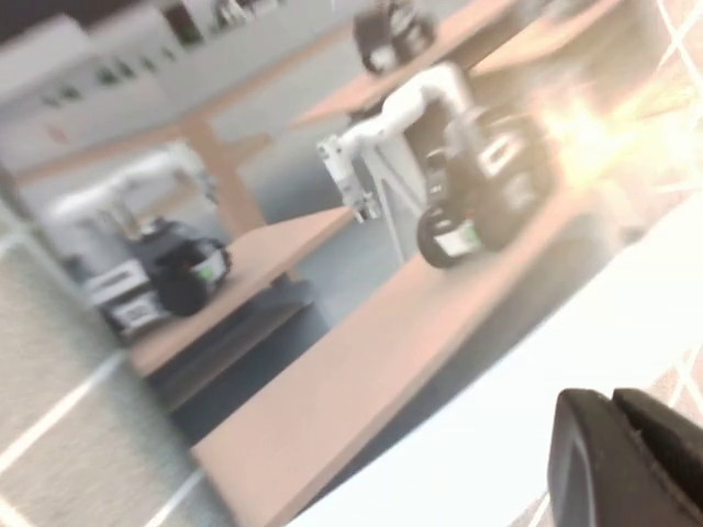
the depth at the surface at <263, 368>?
The surface at <263, 368> is at a depth of 19.2 centimeters.
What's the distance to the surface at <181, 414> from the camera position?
The estimated depth of the surface at <181, 414> from the camera is 17.9 centimeters.
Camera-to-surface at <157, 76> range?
The camera sees the surface at <157, 76> at a depth of 18.3 centimeters.
